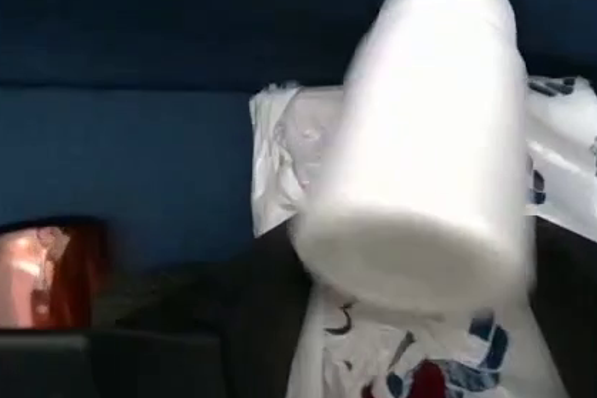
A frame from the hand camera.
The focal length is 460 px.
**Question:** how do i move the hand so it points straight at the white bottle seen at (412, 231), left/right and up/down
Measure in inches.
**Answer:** Left by 0.1 in; up by 0.7 in.

